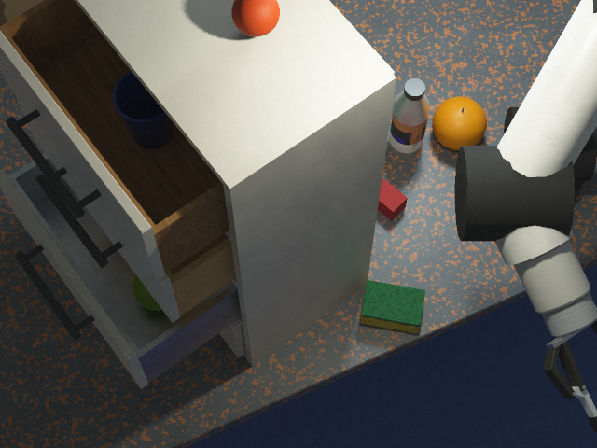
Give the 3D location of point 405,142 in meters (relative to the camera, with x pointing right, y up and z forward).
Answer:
(0.162, 0.124, 1.799)

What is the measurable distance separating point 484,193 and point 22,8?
93.8cm

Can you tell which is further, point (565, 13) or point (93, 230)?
point (565, 13)

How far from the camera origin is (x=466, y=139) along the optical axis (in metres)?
1.794

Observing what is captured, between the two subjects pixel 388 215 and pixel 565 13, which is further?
pixel 565 13

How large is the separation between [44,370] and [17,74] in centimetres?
58.5

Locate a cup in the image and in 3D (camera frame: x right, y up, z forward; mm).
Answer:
(142, 107), at (-178, 132, 1346)

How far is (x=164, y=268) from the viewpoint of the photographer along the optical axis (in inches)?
50.21

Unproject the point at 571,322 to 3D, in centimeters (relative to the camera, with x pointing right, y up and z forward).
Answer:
(30.3, -10.9, 131.3)

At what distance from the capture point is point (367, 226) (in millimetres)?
1544

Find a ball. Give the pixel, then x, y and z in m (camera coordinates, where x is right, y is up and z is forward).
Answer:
(256,16), at (-0.043, 0.211, 1.200)

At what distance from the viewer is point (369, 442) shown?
2322mm

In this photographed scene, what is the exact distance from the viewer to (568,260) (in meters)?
1.310

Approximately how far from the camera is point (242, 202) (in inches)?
47.78

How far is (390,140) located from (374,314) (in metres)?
0.293

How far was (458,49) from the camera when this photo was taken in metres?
1.926

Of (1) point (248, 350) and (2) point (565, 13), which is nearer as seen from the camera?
(1) point (248, 350)

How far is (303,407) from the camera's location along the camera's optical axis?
2351 millimetres

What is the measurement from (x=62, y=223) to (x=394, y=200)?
0.494 metres
